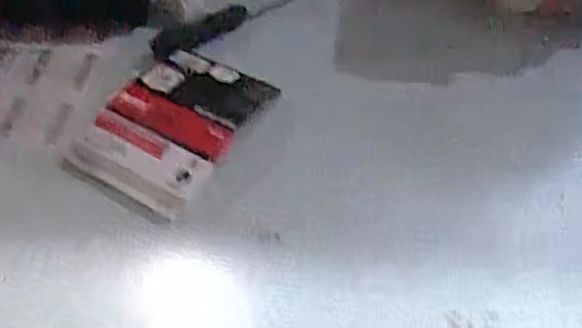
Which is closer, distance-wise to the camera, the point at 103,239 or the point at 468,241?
the point at 103,239

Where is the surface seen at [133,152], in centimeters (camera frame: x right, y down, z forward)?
(-11.4, -0.8, 51.6)

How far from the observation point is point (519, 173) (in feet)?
1.79

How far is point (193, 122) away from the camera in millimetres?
526

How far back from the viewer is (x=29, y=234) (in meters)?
0.52

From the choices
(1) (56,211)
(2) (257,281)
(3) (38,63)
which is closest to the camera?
(2) (257,281)

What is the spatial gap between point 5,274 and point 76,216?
6.3 cm

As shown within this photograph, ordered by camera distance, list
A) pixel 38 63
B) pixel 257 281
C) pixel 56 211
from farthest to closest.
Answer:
pixel 38 63, pixel 56 211, pixel 257 281

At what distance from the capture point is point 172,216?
49.6cm

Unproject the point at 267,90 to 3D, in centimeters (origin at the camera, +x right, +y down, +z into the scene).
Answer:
(-1.9, -5.7, 56.1)

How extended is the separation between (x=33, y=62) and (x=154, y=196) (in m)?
0.18

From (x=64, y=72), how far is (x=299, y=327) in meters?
0.30

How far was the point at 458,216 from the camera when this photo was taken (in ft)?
1.85

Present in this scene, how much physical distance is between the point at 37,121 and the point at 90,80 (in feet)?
0.18

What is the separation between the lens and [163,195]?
500mm

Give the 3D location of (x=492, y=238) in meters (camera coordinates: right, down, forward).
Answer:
(0.157, 0.058, 0.561)

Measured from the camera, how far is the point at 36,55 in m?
0.59

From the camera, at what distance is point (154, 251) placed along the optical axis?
0.49m

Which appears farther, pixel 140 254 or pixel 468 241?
pixel 468 241

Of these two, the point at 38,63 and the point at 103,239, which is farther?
the point at 38,63

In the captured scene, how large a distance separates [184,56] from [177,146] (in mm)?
103

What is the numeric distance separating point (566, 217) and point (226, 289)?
26.1cm

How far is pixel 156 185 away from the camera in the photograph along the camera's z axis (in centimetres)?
50.1
